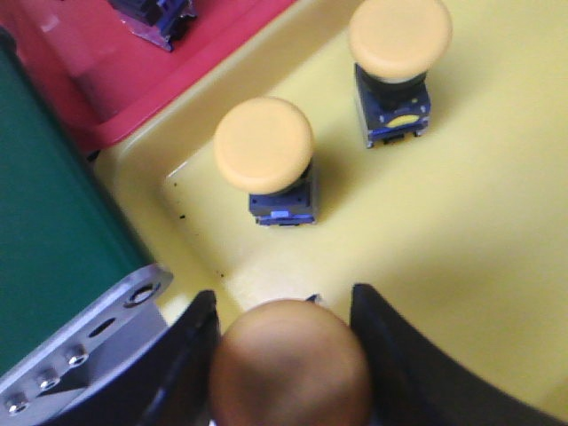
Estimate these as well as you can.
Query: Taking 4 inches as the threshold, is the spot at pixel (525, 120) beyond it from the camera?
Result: yes
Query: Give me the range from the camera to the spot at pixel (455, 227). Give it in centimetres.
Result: 21.5 centimetres
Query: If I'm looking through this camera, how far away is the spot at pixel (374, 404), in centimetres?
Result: 9.2 centimetres
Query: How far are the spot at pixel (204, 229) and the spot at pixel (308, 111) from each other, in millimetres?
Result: 88 millimetres
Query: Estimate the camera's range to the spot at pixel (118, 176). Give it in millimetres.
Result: 223 millimetres
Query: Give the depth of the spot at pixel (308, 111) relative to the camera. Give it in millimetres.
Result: 247 millimetres
